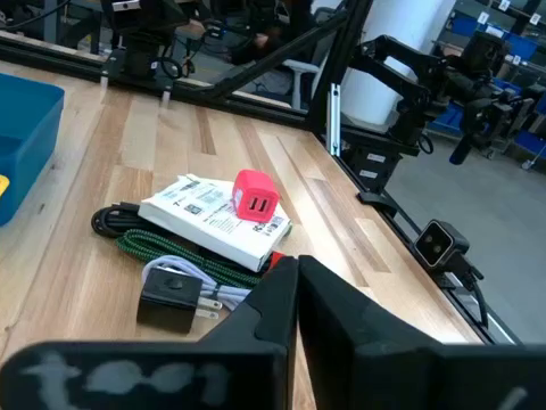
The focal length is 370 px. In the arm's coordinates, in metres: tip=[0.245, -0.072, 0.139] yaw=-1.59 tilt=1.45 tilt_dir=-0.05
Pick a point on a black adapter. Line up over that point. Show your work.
Black adapter: pixel (170, 306)
Spot straight below the gripper: below the image
Error right in the image: about -0.040 m
Error up in the image: about 0.101 m
Image right, in the arm's axes = (cos(yaw), sin(yaw)) = (cos(-1.59), sin(-1.59)) = (-0.019, -1.000)
Image up, in the arm's axes = (-sin(yaw), cos(yaw)) = (1.000, -0.019)
Move = error right * image right + error up * image up = -0.040 * (-0.019, -1.000) + 0.101 * (1.000, -0.019) = (0.102, 0.038) m
New position = tip + move = (0.245, -0.072) + (0.102, 0.038) = (0.347, -0.034) m
Length of the move = sqrt(0.102^2 + 0.038^2) = 0.109 m
Lined up already (within 0.02 m)? 0.109 >= 0.02, so no
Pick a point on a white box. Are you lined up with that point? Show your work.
White box: pixel (207, 211)
Spot straight below the gripper: below the image
Error right in the image: about -0.035 m
Error up in the image: about 0.204 m
Image right, in the arm's axes = (cos(yaw), sin(yaw)) = (cos(-1.59), sin(-1.59)) = (-0.019, -1.000)
Image up, in the arm's axes = (-sin(yaw), cos(yaw)) = (1.000, -0.019)
Move = error right * image right + error up * image up = -0.035 * (-0.019, -1.000) + 0.204 * (1.000, -0.019) = (0.205, 0.031) m
New position = tip + move = (0.245, -0.072) + (0.205, 0.031) = (0.450, -0.041) m
Length of the move = sqrt(0.205^2 + 0.031^2) = 0.207 m
Lined up (within 0.02 m)? 0.207 >= 0.02, so no
